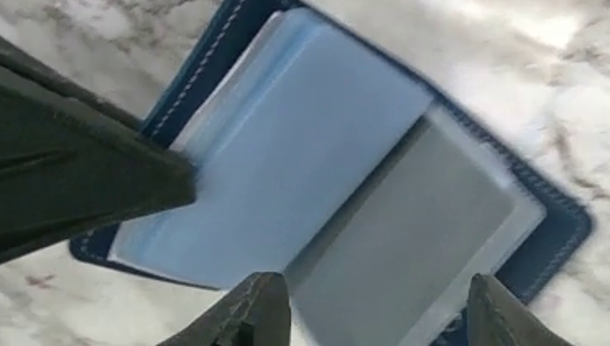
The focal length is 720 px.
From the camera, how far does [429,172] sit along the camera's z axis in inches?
9.31

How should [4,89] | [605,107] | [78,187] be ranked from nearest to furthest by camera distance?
[4,89], [78,187], [605,107]

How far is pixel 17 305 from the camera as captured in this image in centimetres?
33.4

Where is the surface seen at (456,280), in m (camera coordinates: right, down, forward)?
(0.048, 0.034, 0.221)

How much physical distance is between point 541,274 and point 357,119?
0.274 feet

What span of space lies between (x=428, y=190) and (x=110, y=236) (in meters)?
0.101

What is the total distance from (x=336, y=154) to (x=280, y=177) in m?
0.019

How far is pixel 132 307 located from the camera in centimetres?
30.9

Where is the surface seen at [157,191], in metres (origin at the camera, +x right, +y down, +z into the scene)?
(-0.042, 0.006, 0.213)

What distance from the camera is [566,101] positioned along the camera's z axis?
231mm

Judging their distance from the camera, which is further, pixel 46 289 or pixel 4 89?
pixel 46 289

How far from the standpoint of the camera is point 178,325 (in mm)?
301

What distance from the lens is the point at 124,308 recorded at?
1.020ft

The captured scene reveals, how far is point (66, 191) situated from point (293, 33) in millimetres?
76

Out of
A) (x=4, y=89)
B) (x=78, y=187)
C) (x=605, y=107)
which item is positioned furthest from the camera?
(x=605, y=107)

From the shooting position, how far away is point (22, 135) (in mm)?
195

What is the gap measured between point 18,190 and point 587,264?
17.7 cm

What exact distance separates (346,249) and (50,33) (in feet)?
0.514

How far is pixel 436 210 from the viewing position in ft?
0.759

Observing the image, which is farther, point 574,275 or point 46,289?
point 46,289

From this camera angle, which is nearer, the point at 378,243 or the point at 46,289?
the point at 378,243

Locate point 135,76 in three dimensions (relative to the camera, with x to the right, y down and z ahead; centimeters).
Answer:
(-6.6, -3.8, 29.7)

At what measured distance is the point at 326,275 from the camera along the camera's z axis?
0.257 meters
